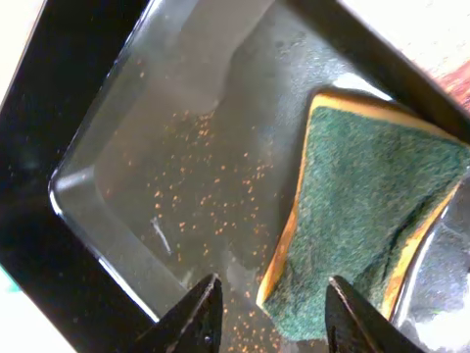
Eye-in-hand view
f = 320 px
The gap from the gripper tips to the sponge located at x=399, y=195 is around 4.8 cm.
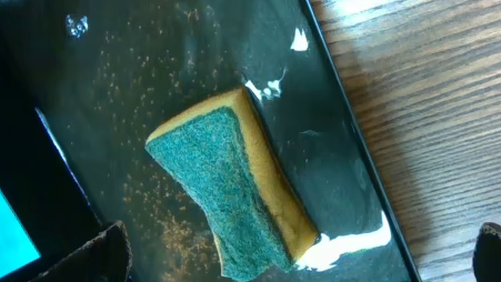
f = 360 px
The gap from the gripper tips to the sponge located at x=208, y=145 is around 9.0 cm.
